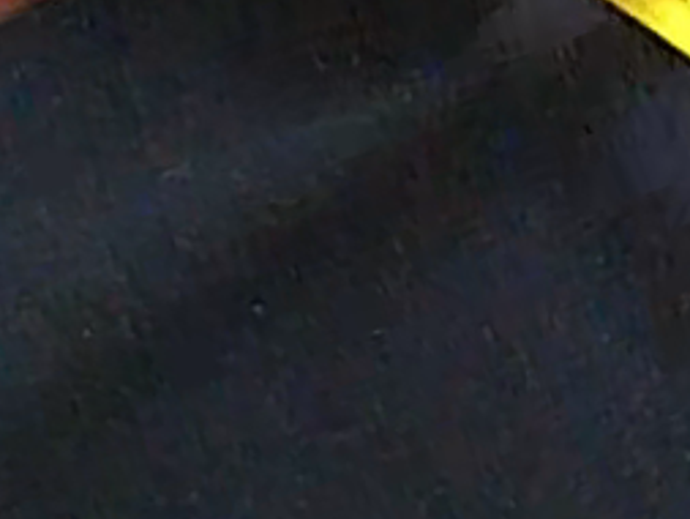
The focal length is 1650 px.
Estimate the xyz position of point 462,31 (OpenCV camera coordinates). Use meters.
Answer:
(0.033, -0.064, 0.462)

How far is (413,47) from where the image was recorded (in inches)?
18.38

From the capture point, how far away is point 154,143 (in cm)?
48.5

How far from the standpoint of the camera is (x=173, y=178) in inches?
19.00

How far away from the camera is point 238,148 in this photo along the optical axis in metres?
0.481

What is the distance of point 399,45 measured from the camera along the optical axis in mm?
468

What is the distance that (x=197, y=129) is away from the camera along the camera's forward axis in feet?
1.584

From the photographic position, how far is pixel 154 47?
48.8cm

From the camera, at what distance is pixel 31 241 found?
1.591 ft

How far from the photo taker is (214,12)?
1.588 feet
